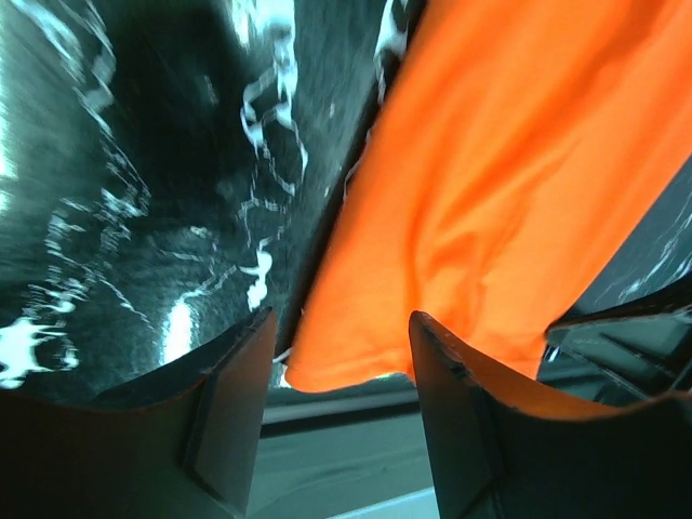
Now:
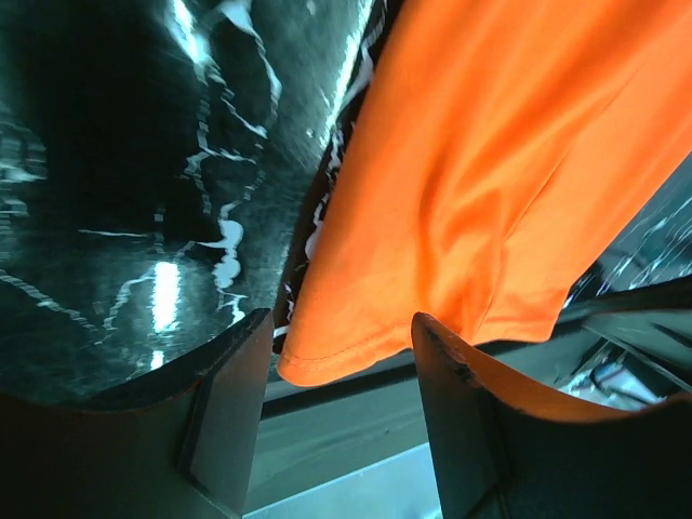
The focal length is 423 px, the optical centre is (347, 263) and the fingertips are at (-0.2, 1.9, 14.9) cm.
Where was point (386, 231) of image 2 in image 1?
[379, 257]
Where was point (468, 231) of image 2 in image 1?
[448, 265]
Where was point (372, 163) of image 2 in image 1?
[367, 199]
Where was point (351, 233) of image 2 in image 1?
[350, 254]
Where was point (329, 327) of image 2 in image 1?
[329, 337]
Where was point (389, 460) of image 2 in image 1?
[386, 504]
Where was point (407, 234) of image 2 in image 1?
[396, 262]
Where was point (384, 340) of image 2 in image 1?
[377, 359]
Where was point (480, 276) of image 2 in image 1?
[461, 307]
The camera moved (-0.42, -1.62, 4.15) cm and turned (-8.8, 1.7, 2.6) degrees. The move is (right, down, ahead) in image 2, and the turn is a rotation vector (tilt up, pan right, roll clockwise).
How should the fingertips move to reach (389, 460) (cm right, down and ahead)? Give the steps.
Same point in image 1: (386, 504)
Lens distortion: small
Without the rotation = (386, 504) rotated by (8.8, -1.7, -2.6) degrees = (380, 422)
Parallax in y = 422 − 460 = -38 px
Pixels from centre = 422 − 263 = 159 px
Depth = (focal length × move down − pixels from centre × move ahead) / parallax = (423 × (-1.62) − 159 × 4.15) / (-38) = (-685.26 − 659.85) / (-38) = -1345.11 / (-38) = 35.4 cm
Right of the camera = (x − centre x) × depth / focal length = (389 − 347) × 35.4 / 423 = 3.5 cm
Down from the camera = (y − centre y) × depth / focal length = (460 − 263) × 35.4 / 423 = 16.5 cm
From the fingertips = (right, down, depth) − fingertips = (3.5, 16.5, 35.4) − (-0.2, 1.9, 14.9) = (3.7, 14.6, 20.5) cm
Would the fingertips close on that exact spot? no
